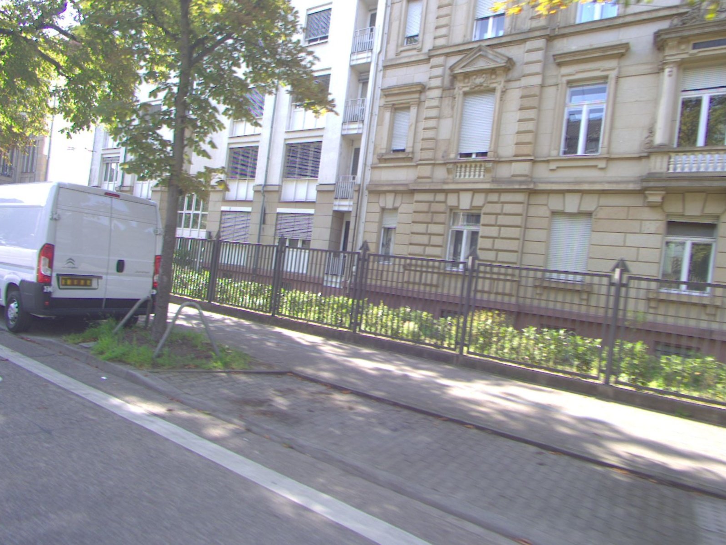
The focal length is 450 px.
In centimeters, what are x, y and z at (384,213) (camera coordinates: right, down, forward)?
(83, -215, 1703)

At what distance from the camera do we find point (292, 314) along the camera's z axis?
11.7m

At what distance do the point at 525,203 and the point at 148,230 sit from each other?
10544mm

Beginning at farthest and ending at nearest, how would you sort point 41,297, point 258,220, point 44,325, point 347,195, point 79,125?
point 258,220, point 347,195, point 79,125, point 44,325, point 41,297

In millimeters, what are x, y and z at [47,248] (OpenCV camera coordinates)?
(-4902, -360, 7134)

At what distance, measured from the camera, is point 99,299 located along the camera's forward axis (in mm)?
7958

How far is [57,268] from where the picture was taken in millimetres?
7351

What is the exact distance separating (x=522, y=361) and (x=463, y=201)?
25.7 feet

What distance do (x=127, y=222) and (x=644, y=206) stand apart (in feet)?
41.4

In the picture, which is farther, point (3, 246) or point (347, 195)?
point (347, 195)

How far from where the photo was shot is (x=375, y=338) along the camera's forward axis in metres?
9.53

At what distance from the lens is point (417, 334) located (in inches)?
379

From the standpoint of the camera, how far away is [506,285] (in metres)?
13.8

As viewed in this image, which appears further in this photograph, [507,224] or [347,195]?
[347,195]

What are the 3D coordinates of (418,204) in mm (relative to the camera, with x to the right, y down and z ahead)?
(1976, -2311, 15800)

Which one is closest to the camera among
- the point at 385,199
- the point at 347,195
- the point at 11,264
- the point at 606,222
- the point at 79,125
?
the point at 11,264

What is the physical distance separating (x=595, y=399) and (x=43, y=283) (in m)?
8.86

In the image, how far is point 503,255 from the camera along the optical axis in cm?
1394

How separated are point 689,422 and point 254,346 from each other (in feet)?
23.0

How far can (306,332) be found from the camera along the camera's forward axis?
10.6 m

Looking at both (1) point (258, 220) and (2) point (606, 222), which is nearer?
(2) point (606, 222)

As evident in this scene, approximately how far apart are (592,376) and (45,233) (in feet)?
32.5

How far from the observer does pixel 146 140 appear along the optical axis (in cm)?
719
